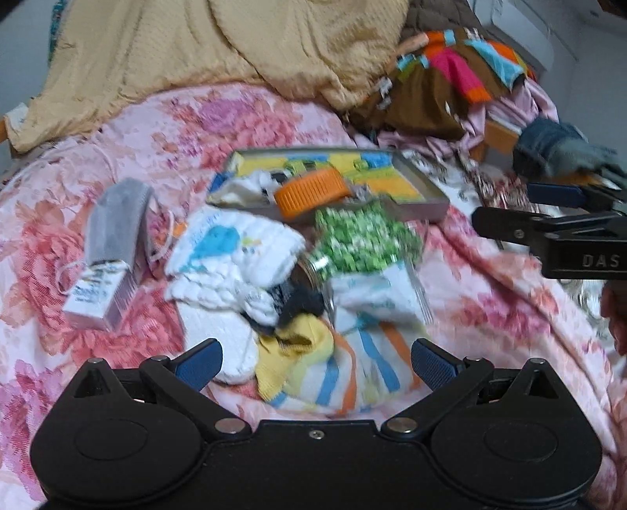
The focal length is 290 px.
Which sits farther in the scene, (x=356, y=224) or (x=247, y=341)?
(x=356, y=224)

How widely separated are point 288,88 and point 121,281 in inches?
24.86

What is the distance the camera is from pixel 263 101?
0.649 metres

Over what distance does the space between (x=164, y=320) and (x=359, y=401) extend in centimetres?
17.8

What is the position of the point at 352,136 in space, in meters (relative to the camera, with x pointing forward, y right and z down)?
(0.710, 0.093, -0.353)

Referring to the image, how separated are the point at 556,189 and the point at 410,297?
0.165 m

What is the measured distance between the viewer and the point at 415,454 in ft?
0.163

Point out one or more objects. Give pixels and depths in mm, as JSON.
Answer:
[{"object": "orange lid", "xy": [309, 192], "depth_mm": 354}, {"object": "green-and-white patterned cloth", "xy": [361, 235], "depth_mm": 338}, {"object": "tan quilt", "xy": [234, 47], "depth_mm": 644}, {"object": "grey mask", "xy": [117, 219], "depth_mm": 238}, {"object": "metal tray", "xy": [415, 204], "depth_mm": 405}, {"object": "pink floral bedspread", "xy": [156, 130], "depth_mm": 524}]

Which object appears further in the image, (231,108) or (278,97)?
(278,97)

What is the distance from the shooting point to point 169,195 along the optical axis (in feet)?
1.379

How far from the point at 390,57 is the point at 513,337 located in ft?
2.545

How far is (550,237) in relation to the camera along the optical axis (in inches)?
4.22

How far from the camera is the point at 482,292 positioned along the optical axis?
0.341 m

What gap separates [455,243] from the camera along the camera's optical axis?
41.1 cm

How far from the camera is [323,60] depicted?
2.449 feet

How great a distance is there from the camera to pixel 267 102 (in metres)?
0.653

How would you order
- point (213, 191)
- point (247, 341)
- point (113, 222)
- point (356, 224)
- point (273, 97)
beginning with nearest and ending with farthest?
point (247, 341) < point (113, 222) < point (356, 224) < point (213, 191) < point (273, 97)

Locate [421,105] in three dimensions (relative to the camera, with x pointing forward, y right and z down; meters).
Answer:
(0.560, 0.237, -0.376)
